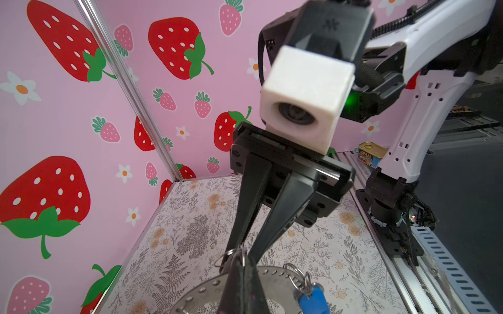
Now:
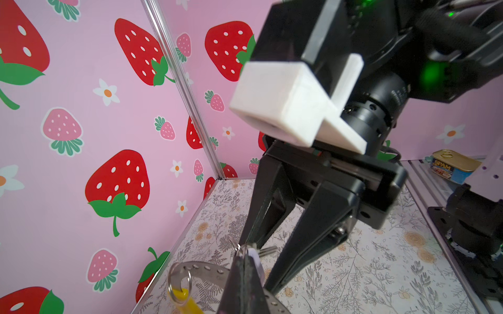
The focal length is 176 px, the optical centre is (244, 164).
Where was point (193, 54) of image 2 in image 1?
[136, 48]
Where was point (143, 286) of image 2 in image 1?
[89, 309]
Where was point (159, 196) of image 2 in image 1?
[104, 205]
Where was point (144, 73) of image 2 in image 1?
[73, 67]
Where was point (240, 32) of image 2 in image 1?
[186, 29]
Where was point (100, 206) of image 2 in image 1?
[20, 225]
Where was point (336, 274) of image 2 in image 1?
[286, 258]
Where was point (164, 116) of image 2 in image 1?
[105, 116]
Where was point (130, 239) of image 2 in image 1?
[66, 259]
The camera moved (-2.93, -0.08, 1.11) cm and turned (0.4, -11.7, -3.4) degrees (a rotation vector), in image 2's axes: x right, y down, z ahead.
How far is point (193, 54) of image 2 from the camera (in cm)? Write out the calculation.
Same point in image 1: (136, 48)
Lens distortion: small, but non-square pixels can throw off triangulation
Depth: about 65.1 cm
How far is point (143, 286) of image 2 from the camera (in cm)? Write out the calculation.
Same point in image 1: (89, 309)
Lens distortion: small, but non-square pixels can throw off triangulation
Depth: about 53.5 cm
